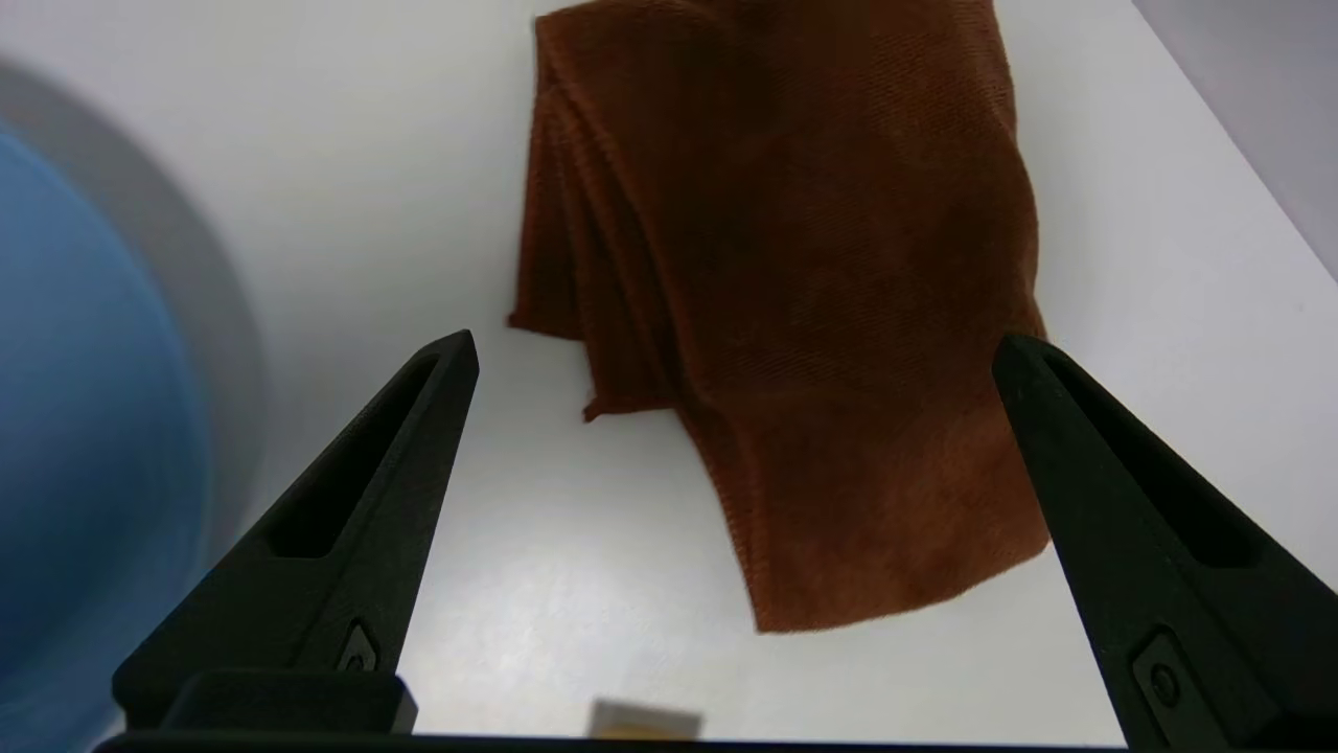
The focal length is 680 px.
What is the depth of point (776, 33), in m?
0.187
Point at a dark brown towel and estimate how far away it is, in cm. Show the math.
Location: (778, 247)
Edges: (511, 319), (1036, 308)
Apparent span = sqrt((1036 - 511)**2 + (319 - 308)**2) = 525 px
True span ~ 15.5 cm
Depth = focal length * true span / apparent span = 680 * 15.5 / 525 = 20.1 cm
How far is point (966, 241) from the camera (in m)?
0.192
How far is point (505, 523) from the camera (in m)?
0.210
